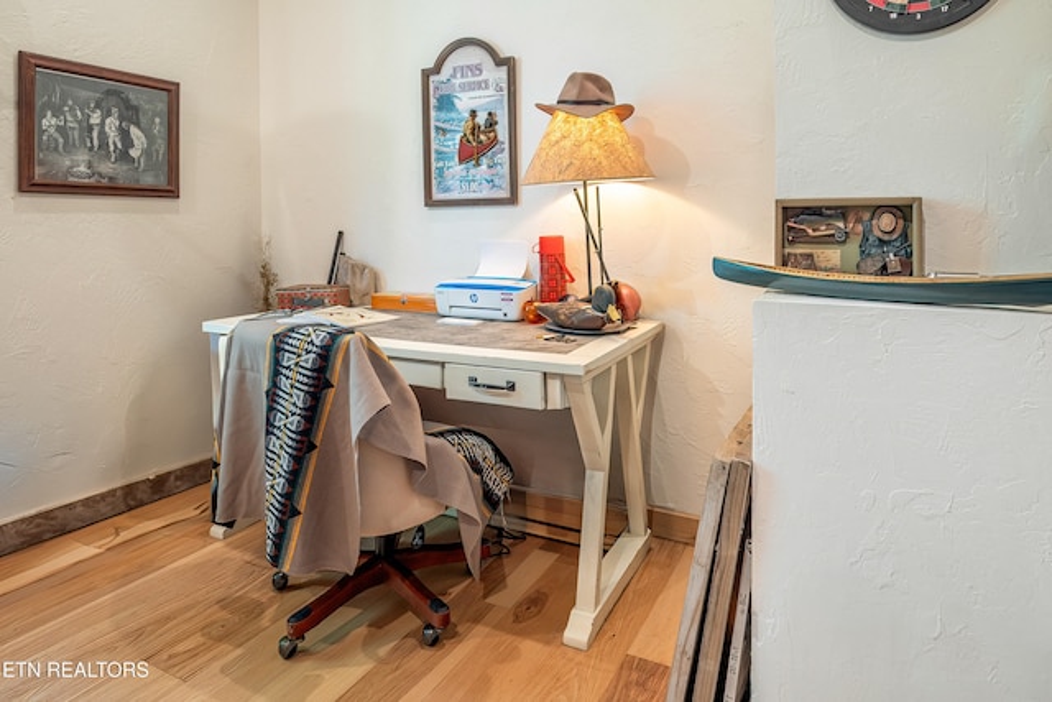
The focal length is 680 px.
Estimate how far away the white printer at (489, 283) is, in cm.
235.0
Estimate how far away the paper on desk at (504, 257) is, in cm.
240.8
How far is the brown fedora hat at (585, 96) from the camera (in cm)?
200.6
